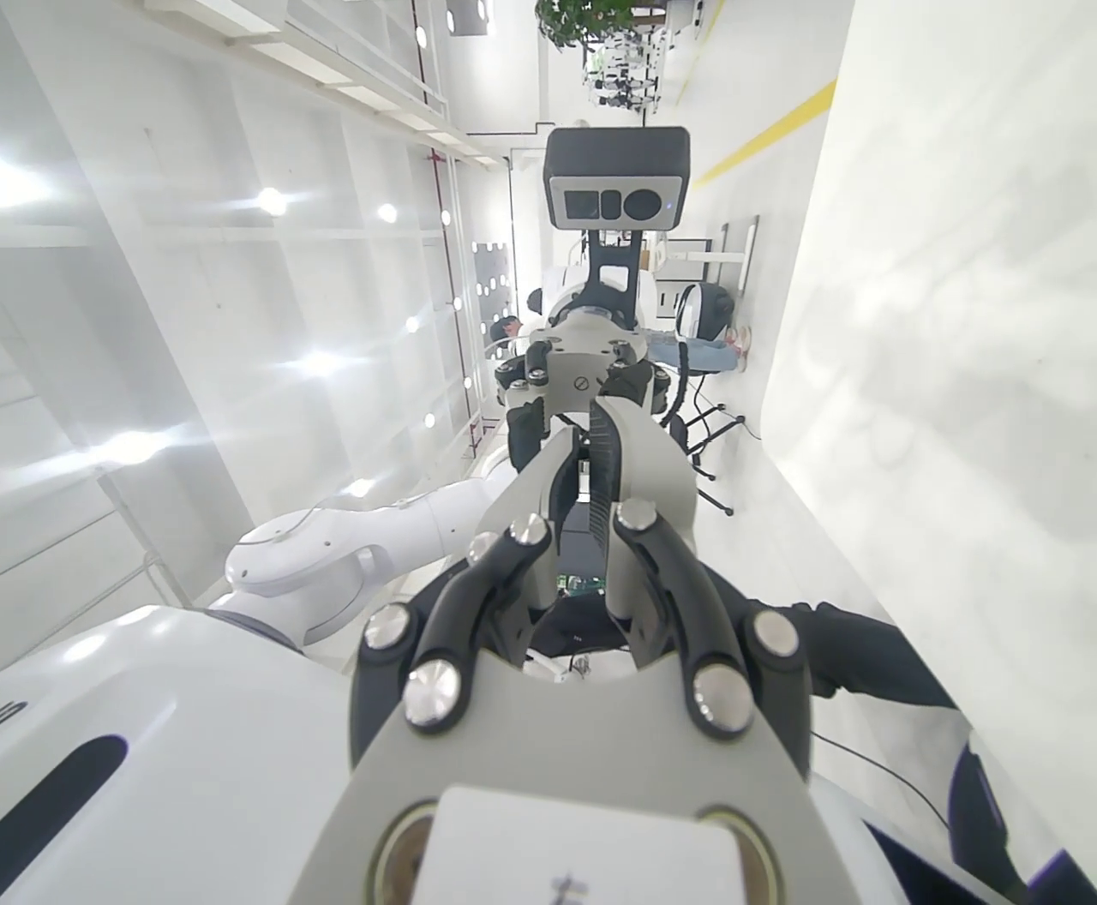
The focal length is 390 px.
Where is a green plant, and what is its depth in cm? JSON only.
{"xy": [569, 23], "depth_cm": 426.6}
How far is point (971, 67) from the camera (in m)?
0.232
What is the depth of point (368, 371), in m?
4.799
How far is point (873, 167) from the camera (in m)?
0.319
